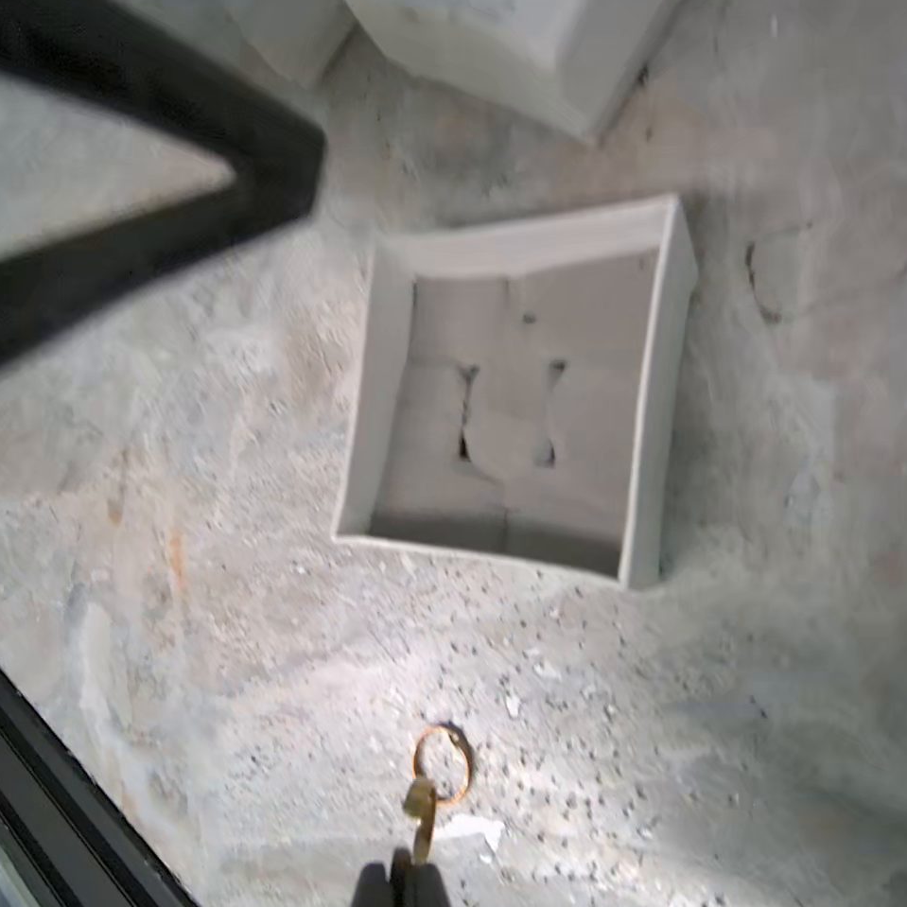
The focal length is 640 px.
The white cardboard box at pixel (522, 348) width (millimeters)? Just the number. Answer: 86
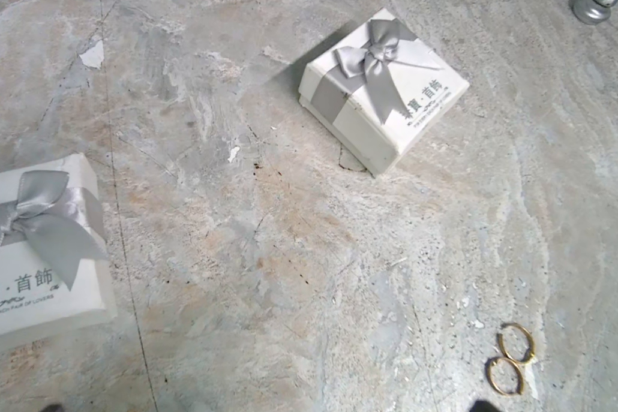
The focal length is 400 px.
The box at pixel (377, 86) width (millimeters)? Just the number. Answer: 71
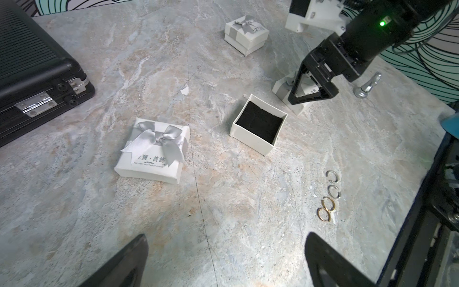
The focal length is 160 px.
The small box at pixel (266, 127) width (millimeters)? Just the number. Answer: 74
